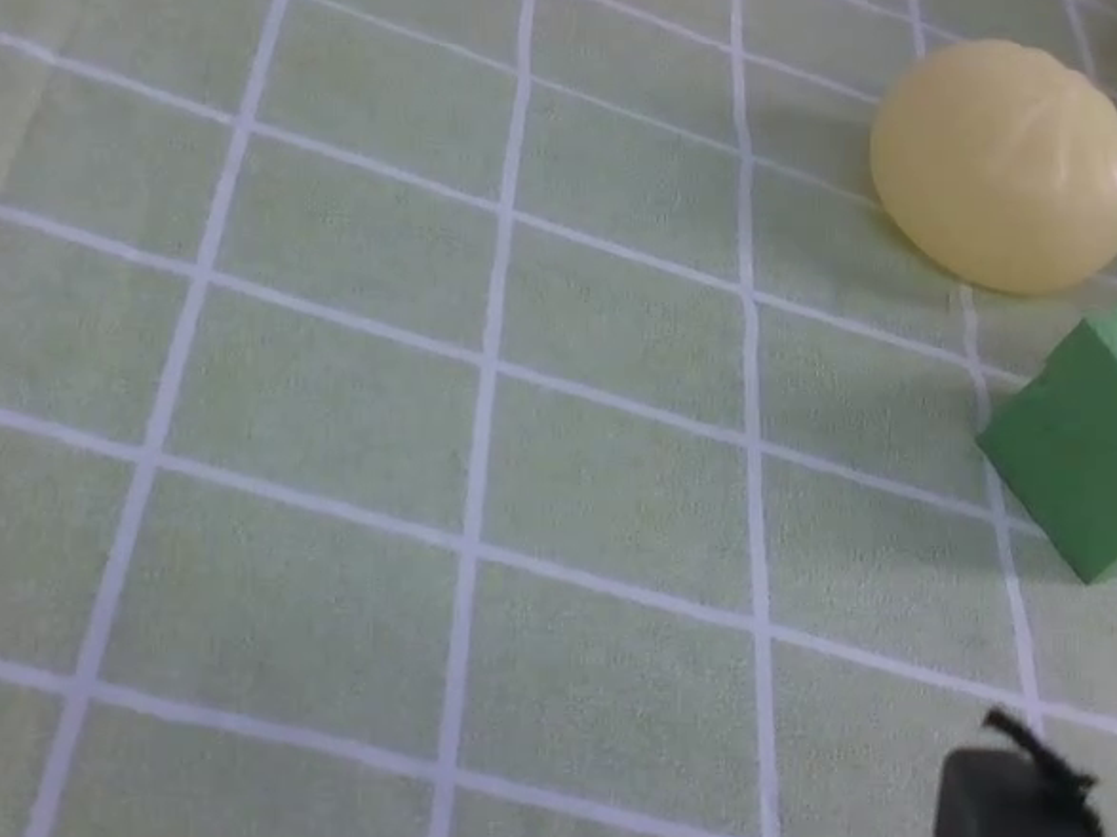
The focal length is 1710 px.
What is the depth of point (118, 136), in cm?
28.1
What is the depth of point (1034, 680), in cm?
28.0
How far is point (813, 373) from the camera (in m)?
0.309
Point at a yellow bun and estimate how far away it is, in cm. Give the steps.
Position in the image: (1001, 141)
Edge pixels: (942, 264), (1071, 71)
Apparent size = √((1071 − 942)² + (264 − 71)²) = 232 px
Actual size ≈ 4.5 cm
Distance = focal length × actual size ÷ apparent size = 1710 × 4.5 ÷ 232 = 33.2 cm
